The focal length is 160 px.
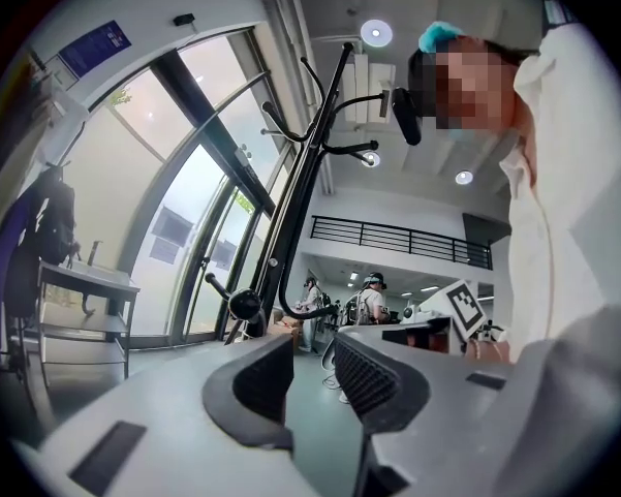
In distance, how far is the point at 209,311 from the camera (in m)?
1.901

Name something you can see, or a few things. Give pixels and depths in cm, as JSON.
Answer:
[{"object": "rack pole", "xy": [303, 197], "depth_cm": 26.6}]

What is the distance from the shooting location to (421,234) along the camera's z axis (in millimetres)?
4109

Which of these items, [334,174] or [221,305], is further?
[334,174]

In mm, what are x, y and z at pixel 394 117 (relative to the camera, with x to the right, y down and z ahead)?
(2250, -3603, 3232)

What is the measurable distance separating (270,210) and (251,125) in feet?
5.262

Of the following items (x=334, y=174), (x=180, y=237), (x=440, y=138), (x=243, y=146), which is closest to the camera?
(x=180, y=237)

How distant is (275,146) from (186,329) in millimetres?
3660

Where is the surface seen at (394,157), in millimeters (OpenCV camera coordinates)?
(2728, -3015, 4375)

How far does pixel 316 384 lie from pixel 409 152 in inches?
246.56

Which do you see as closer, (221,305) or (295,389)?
(295,389)

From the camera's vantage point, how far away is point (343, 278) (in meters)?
6.849

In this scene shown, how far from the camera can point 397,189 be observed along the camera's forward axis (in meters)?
4.735

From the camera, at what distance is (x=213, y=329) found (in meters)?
1.994

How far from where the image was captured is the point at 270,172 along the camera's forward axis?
3058 millimetres

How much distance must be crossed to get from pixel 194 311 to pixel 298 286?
3201 mm

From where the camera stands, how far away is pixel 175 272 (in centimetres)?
142.4

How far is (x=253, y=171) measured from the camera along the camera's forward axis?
2280 mm
